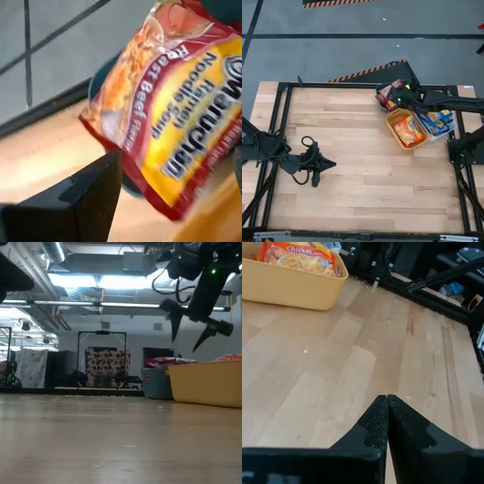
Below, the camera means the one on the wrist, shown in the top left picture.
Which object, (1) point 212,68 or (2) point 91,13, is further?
(2) point 91,13

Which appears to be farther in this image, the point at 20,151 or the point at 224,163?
the point at 20,151

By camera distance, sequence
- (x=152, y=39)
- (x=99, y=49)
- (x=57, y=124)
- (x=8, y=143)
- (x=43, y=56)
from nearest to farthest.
(x=152, y=39) → (x=57, y=124) → (x=8, y=143) → (x=99, y=49) → (x=43, y=56)

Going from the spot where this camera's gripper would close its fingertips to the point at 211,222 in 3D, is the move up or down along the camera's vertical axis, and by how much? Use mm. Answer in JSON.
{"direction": "down", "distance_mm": 72}

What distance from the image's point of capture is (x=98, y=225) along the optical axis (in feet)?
0.243

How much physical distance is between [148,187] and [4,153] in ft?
1.251

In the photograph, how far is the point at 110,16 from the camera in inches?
59.69

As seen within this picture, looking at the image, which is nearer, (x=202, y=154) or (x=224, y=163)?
(x=202, y=154)

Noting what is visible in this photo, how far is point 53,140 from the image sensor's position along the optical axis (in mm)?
383

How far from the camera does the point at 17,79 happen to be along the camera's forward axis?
2065 millimetres

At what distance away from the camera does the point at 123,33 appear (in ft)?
4.609

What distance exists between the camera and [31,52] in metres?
2.006

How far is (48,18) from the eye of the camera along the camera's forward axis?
1.969 meters

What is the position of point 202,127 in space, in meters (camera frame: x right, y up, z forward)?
(0.055, -0.004, 0.142)

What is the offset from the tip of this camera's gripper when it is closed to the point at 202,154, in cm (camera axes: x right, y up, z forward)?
(2.7, -0.4, 3.8)

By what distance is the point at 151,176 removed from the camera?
0.162 m

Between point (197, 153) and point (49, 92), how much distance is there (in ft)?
5.620

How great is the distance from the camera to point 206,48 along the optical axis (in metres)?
0.140

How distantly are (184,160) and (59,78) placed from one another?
1668 millimetres

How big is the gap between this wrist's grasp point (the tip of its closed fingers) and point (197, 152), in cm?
4.6

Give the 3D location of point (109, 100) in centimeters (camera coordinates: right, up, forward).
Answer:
(-0.9, 1.8, 19.8)

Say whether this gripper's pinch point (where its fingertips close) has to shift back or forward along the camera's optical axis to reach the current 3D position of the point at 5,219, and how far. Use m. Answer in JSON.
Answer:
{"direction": "back", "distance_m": 0.066}

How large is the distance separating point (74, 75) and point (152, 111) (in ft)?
5.002

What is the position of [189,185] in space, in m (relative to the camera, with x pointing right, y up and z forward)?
(0.049, -0.046, 0.148)

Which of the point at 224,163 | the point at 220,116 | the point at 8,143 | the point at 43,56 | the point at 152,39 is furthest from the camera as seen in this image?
the point at 43,56

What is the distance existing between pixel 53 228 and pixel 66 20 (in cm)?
198.8

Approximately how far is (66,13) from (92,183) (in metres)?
2.009
